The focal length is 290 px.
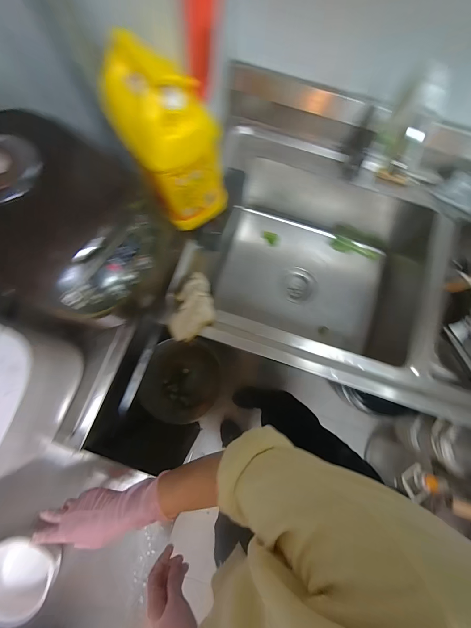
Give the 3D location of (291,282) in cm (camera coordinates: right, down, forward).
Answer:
(18.0, -10.0, 92.4)

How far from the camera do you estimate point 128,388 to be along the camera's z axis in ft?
2.636

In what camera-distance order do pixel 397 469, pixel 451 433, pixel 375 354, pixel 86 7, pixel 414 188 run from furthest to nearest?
1. pixel 397 469
2. pixel 451 433
3. pixel 375 354
4. pixel 414 188
5. pixel 86 7

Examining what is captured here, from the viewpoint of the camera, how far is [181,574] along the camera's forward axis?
1.491 ft

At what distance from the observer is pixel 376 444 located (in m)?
1.259

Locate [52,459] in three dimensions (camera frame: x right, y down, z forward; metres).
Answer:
(-0.390, 0.311, 0.616)

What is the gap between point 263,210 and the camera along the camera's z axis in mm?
970

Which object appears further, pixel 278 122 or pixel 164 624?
pixel 278 122

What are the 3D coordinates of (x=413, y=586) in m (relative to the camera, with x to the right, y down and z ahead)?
(0.079, 0.121, 0.128)

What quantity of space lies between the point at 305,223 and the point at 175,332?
0.614 m

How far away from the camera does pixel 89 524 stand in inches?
16.72

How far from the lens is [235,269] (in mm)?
903

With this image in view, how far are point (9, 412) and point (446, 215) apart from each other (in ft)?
3.085

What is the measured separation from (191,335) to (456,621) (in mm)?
541

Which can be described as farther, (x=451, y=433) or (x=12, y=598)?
(x=451, y=433)

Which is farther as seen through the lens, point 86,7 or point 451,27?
point 451,27

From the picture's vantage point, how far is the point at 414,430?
46.61 inches

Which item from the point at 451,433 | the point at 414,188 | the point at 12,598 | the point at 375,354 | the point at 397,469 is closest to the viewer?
the point at 12,598

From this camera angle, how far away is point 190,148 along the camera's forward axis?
0.457 m

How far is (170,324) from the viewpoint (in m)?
0.603

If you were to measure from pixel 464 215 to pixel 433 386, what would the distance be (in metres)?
0.408

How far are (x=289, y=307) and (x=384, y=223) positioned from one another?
40.7 cm

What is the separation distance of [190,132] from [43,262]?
36.5 cm
